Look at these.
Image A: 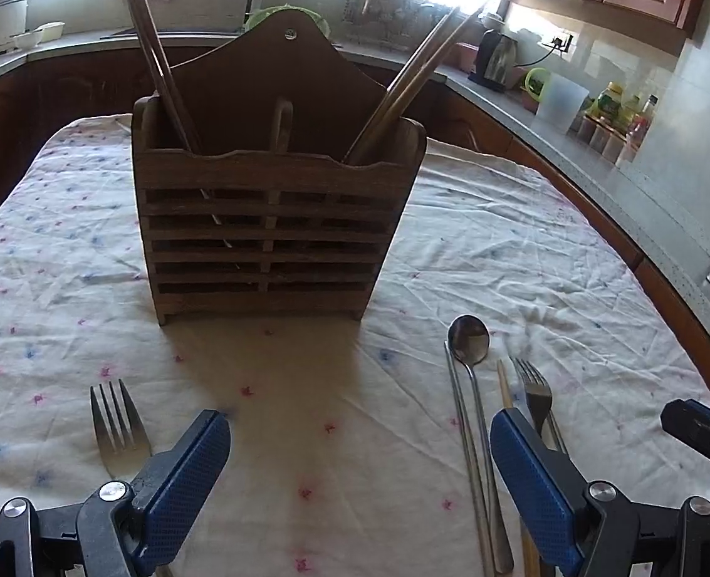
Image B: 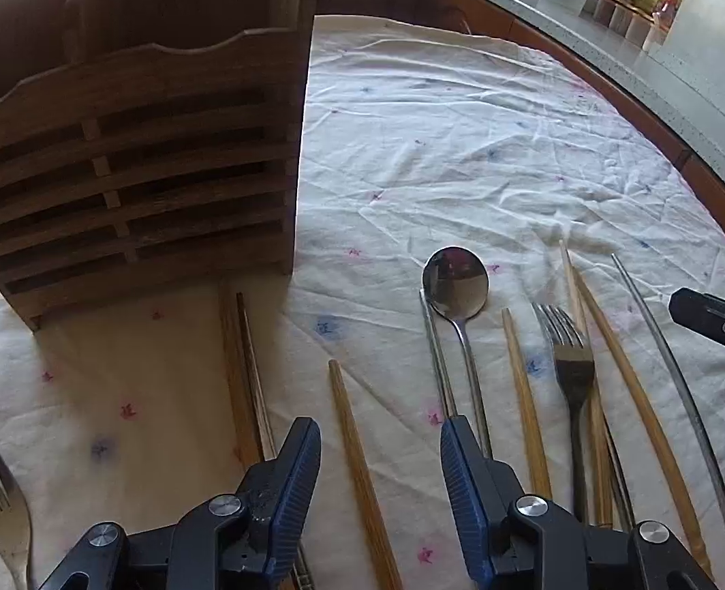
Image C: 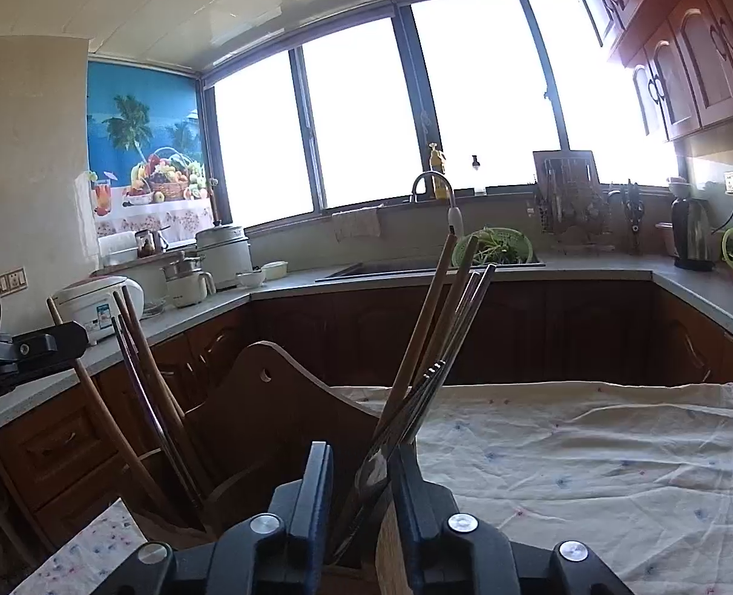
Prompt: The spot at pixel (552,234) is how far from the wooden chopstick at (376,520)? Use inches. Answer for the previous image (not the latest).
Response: 7.9 inches

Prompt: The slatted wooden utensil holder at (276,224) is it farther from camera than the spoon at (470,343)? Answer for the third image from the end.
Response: no

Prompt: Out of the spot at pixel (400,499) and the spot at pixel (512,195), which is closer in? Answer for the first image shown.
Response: the spot at pixel (400,499)

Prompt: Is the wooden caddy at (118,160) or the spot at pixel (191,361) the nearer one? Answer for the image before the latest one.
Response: the wooden caddy at (118,160)

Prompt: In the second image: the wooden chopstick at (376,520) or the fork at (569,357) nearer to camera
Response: the wooden chopstick

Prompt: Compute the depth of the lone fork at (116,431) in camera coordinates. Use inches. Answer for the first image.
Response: 6.3 inches

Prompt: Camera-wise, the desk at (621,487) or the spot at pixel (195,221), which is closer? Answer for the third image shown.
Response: the desk at (621,487)

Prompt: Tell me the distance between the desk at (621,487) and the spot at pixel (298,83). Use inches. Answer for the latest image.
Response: 89.6 inches

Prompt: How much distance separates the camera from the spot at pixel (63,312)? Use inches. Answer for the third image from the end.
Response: 8.1 inches

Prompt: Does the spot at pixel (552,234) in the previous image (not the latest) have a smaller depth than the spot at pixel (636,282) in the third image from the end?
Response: yes

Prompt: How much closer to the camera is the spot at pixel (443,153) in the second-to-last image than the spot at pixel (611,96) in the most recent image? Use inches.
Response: 41.3 inches

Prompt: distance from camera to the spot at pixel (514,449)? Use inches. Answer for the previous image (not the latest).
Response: 6.2 inches

